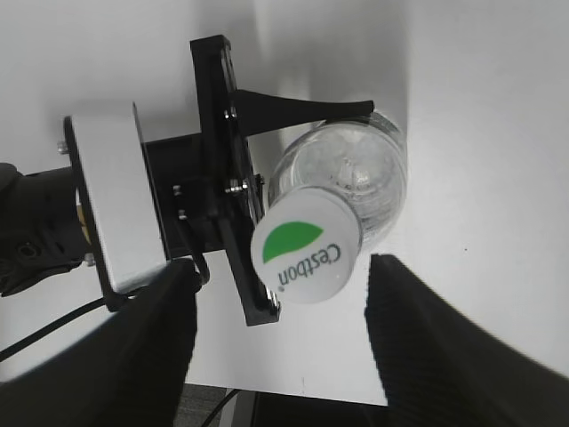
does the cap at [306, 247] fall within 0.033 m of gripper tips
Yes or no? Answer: yes
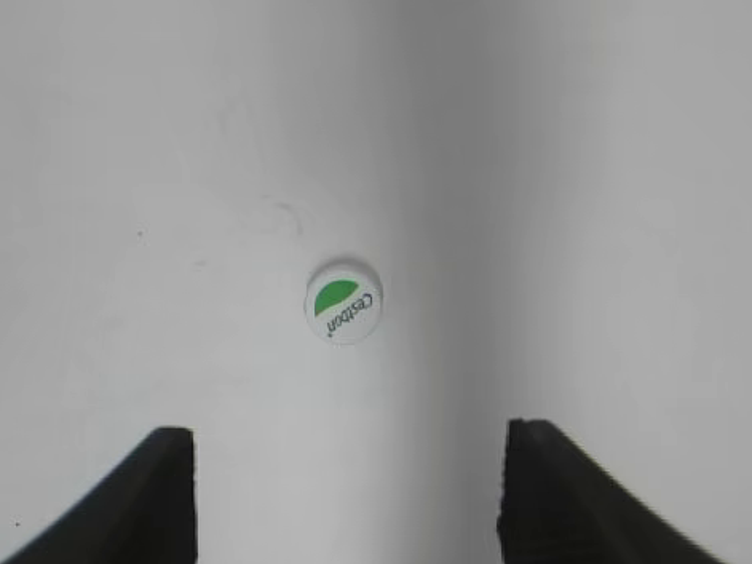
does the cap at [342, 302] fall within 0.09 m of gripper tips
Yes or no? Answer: no
